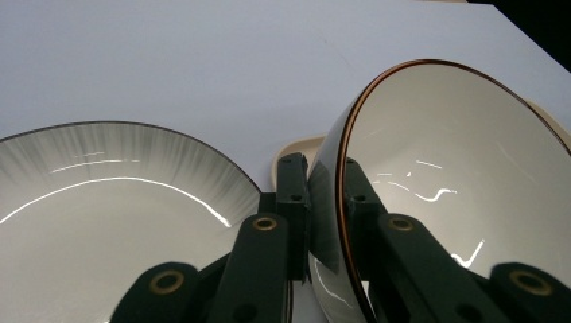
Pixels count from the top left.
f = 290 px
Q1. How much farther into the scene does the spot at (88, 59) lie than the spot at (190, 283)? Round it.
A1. The spot at (88, 59) is farther by 17 cm.

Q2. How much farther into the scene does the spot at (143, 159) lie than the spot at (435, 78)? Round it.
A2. The spot at (143, 159) is farther by 8 cm.

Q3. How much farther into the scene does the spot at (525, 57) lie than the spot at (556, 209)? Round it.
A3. The spot at (525, 57) is farther by 37 cm.

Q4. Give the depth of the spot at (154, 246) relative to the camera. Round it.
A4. Estimated at 16 cm.

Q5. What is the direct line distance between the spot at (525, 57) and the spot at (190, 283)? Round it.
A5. Looks like 61 cm.

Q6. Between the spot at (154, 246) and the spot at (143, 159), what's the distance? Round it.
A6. Somewhere around 5 cm.

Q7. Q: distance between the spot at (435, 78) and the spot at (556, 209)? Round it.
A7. That's roughly 6 cm.

